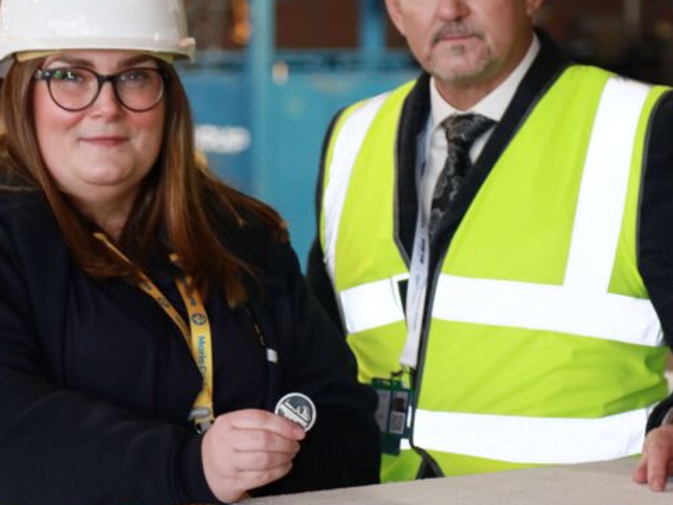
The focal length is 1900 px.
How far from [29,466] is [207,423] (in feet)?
1.18

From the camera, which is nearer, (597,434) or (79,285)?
(79,285)

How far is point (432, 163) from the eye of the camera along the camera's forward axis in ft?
12.1

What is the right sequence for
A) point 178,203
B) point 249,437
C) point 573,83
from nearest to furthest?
point 249,437 → point 178,203 → point 573,83

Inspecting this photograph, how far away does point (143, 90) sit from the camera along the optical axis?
9.71 feet

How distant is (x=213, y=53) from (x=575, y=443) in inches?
469

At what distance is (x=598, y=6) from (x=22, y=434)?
1095 inches

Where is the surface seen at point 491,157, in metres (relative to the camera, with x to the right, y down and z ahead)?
(0.29, -0.17, 3.49)

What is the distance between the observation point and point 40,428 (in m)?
2.62

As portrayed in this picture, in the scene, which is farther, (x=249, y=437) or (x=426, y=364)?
(x=426, y=364)

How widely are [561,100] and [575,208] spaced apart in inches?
9.4

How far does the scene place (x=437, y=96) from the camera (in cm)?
371

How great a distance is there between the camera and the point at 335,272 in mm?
3790

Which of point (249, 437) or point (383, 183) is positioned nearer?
point (249, 437)

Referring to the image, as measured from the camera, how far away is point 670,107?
3.40m

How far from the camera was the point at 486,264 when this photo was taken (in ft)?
11.3

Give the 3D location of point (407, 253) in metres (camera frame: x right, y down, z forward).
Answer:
(0.13, 0.00, 3.58)

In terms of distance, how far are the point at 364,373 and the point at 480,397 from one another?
322mm

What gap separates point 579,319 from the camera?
3383 millimetres

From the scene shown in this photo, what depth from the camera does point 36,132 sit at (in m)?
2.93

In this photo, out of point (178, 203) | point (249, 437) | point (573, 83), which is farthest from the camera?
point (573, 83)

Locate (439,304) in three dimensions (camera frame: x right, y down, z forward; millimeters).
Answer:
(188, 95, 3493)

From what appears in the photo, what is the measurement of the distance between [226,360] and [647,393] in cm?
90
